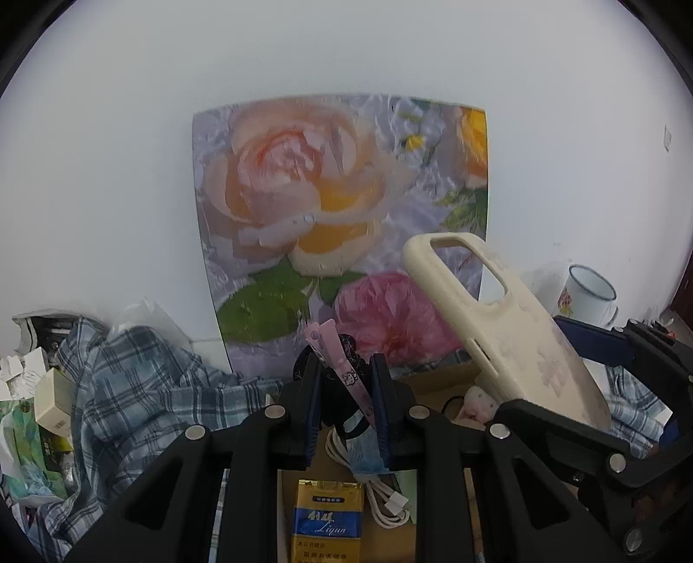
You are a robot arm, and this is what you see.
**Question:** How far from the surface at (351, 142) is the surface at (529, 250)? (in cm) Reply in plain English.
**Answer:** Straight-line distance, the surface at (529, 250) to the surface at (351, 142): 33.7 cm.

**Question:** How far into the scene is the surface at (416, 338), counting from the camera? (in cm) Reply in plain English.
**Answer:** The surface at (416, 338) lies at roughly 29.7 cm from the camera.

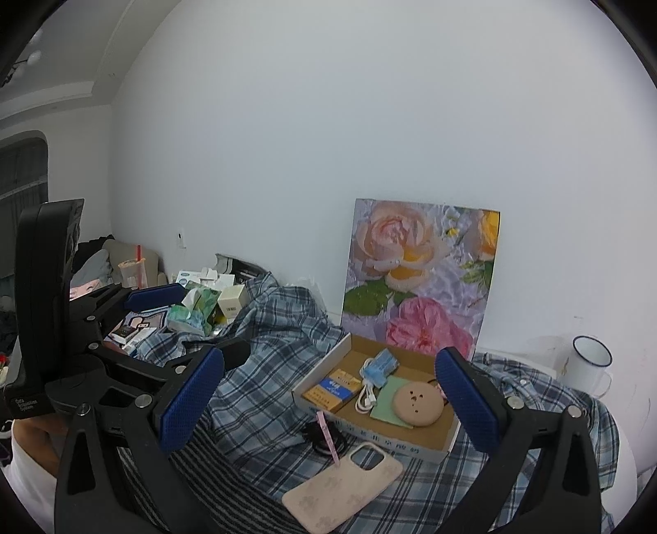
**Question:** How far from the surface at (297, 180) is the surface at (327, 243)? (in cm) Reply in plain English.
**Answer:** Straight-line distance, the surface at (327, 243) to the surface at (297, 180): 17.7 cm.

**Question:** How far into the scene is the surface at (188, 160), counting from the camera? (in cm) Reply in plain English.
**Answer:** The surface at (188, 160) lies at roughly 84.5 cm from the camera.

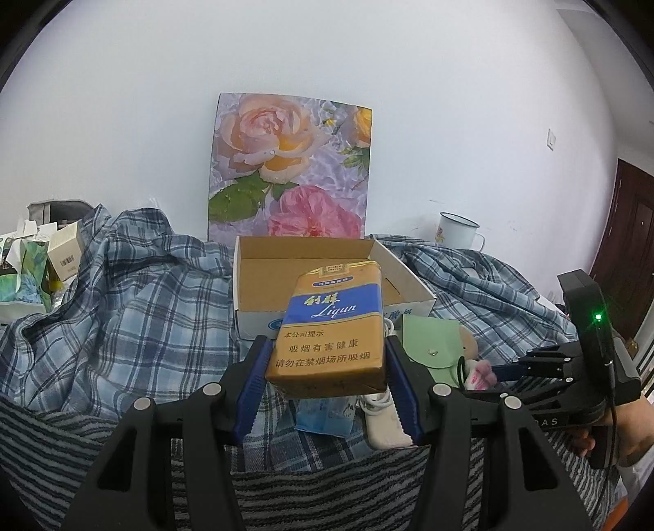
**Question:** How far from the surface at (141, 338) is the surface at (222, 174)? (in cm) Reply in plain English.
**Answer:** Straight-line distance, the surface at (222, 174) to the surface at (141, 338): 30.4 cm.

**Question:** How far into the scene is the surface at (512, 191), counting from the camera? (in cm) Reply in plain English.
**Answer:** The surface at (512, 191) lies at roughly 70.4 cm from the camera.

